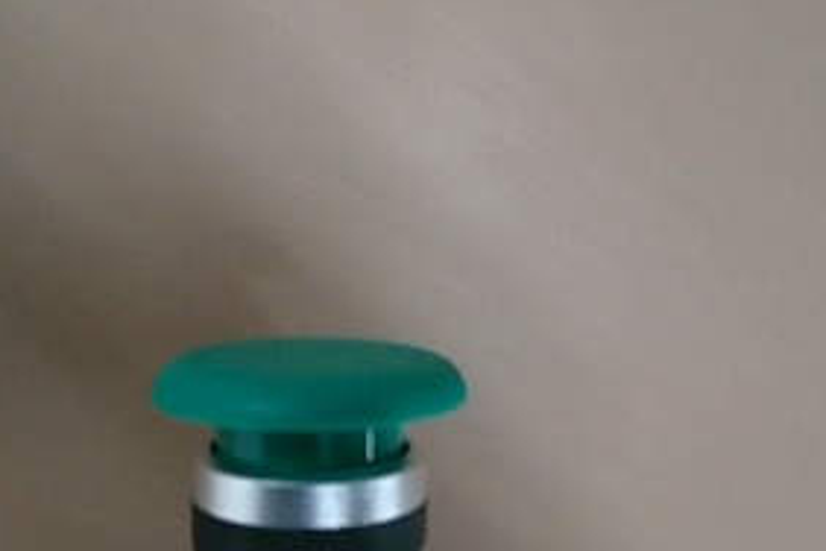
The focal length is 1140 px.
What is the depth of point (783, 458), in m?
0.236
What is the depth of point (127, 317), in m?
0.220
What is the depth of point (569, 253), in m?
0.226
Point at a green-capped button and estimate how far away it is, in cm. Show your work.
Location: (300, 408)
Edges: (156, 407), (458, 407)
Span in pixels = 458 - 156 = 302 px
True span: about 3.7 cm
Depth = focal length * true span / span in pixels = 1140 * 3.7 / 302 = 14.0 cm
